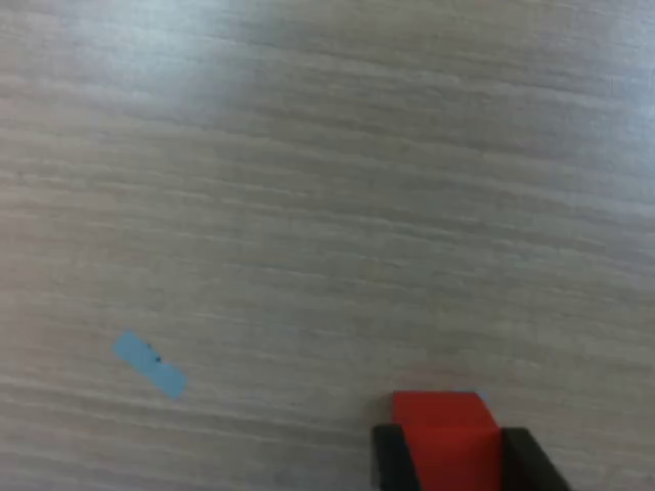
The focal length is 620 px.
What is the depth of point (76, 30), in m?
0.17
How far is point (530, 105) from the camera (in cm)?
17.2
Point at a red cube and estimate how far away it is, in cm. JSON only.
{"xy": [445, 435], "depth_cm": 15.5}
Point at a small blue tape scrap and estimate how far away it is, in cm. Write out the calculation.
Position in the image: (148, 365)
Endpoints: (118, 337), (183, 390)
Span in the image = √((183 − 118)² + (390 − 337)²) = 84 px
True span ≈ 2.4 cm
Distance = focal length × true span / span in the image = 620 × 2.4 / 84 = 17.7 cm
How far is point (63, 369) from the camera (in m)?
0.18
